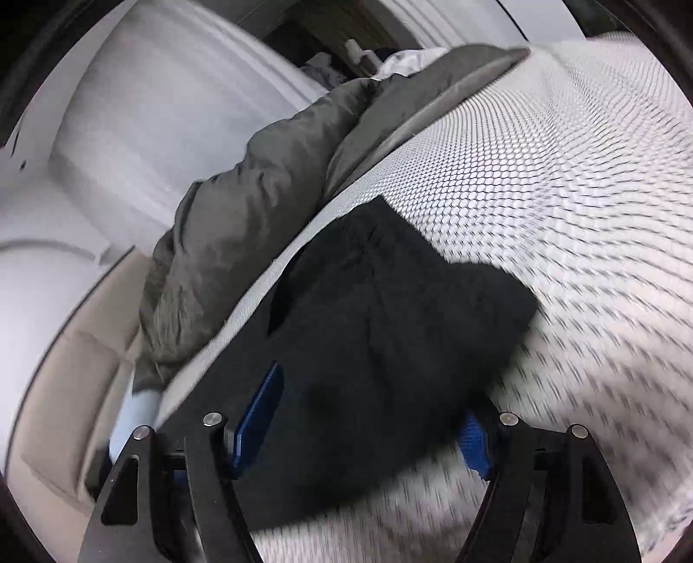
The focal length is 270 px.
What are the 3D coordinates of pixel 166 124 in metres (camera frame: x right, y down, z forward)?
(-1.271, -1.126, 1.167)

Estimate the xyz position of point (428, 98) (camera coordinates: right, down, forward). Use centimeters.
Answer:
(13.1, -35.6, 38.1)

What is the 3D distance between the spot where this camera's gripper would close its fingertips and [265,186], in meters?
0.477

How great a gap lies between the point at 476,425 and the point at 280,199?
0.518 meters

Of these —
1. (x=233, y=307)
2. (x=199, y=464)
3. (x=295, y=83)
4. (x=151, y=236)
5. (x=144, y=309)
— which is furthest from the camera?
(x=151, y=236)

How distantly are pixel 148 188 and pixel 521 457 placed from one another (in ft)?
7.153

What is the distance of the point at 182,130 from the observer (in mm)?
1235

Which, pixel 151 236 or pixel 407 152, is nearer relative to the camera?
pixel 407 152

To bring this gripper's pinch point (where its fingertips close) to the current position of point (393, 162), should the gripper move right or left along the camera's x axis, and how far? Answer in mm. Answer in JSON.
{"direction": "right", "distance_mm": 59}

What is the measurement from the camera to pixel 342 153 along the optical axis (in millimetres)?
486

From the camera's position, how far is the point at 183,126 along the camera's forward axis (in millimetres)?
1224

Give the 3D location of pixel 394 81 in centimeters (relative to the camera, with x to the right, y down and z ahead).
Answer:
(9.1, -50.7, 48.6)

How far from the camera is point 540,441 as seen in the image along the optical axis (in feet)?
0.204

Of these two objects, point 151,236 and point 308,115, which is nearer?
point 308,115

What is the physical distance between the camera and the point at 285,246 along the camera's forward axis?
1.834 feet

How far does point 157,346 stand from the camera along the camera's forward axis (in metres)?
0.699

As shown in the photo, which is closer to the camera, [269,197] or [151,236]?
[269,197]

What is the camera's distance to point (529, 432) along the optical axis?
2.60 inches

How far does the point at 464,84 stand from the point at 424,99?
8.7cm

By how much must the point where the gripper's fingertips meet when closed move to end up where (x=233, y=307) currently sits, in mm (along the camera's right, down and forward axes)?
(-306, -2, 485)

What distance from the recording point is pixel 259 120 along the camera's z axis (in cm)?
135.5

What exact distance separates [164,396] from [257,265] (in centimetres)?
66.5

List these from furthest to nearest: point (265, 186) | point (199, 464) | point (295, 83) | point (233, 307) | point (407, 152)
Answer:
1. point (295, 83)
2. point (233, 307)
3. point (265, 186)
4. point (407, 152)
5. point (199, 464)

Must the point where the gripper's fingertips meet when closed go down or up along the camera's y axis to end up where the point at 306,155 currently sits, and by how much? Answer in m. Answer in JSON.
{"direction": "up", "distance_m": 0.317}

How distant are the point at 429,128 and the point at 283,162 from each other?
0.290 metres

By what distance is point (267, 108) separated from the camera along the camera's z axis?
1326 millimetres

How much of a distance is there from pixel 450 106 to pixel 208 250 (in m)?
0.580
